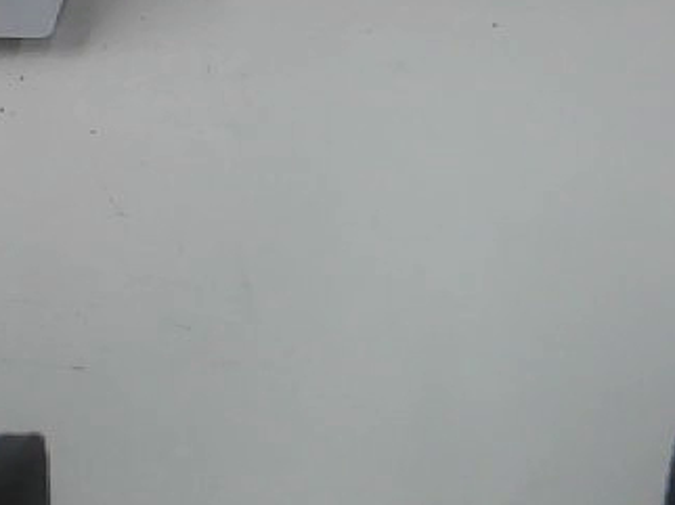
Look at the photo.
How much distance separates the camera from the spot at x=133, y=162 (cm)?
Approximately 48.3 cm.
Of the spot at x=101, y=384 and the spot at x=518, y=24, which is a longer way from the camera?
The spot at x=518, y=24.
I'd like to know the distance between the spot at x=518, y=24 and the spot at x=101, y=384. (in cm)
Approximately 29.1 cm.
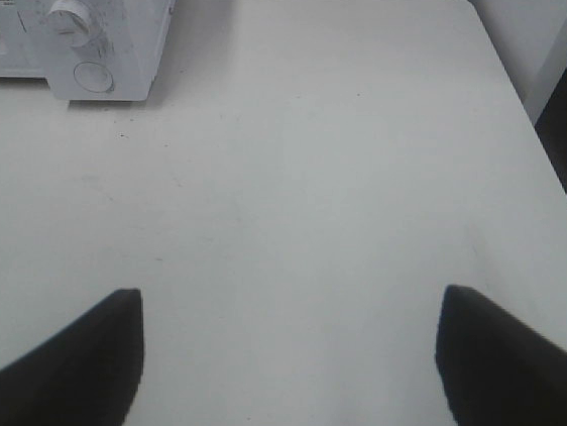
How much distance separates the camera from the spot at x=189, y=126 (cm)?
Approximately 51.4 cm.
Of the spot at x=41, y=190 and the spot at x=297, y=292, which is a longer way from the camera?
The spot at x=41, y=190.
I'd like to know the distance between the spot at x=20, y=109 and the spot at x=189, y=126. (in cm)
Approximately 17.7 cm.
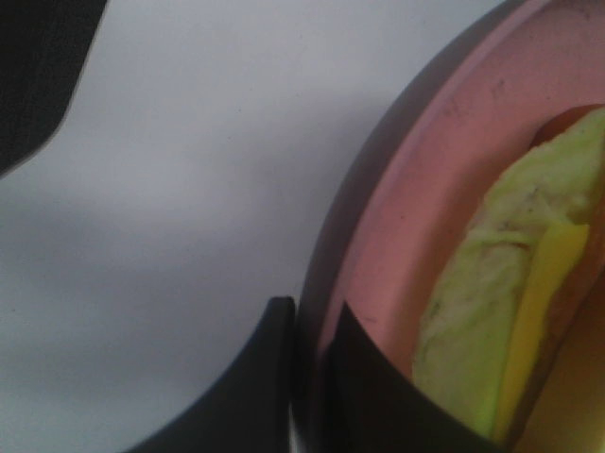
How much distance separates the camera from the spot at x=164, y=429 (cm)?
Approximately 6.5 cm.
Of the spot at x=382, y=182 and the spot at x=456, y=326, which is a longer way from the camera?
The spot at x=456, y=326.
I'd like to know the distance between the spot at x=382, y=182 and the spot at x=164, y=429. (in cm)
Approximately 5.4 cm.
